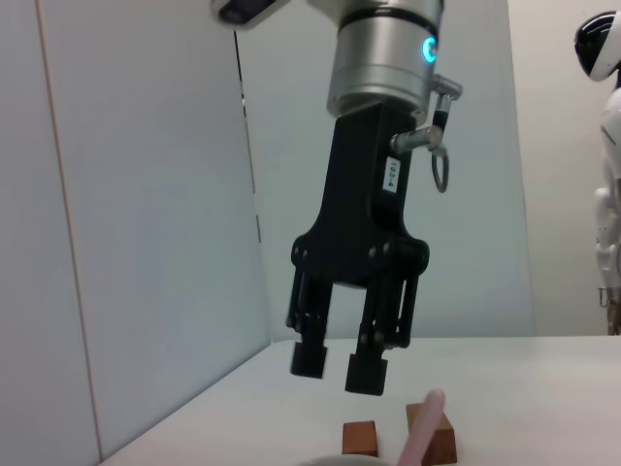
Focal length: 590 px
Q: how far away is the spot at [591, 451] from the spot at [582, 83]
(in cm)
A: 204.8
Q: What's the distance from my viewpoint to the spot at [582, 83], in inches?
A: 87.0
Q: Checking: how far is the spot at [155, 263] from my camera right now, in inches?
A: 26.9
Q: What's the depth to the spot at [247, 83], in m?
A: 0.919
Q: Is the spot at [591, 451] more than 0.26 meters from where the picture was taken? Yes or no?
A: Yes.
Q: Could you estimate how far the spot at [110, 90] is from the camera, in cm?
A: 63.0
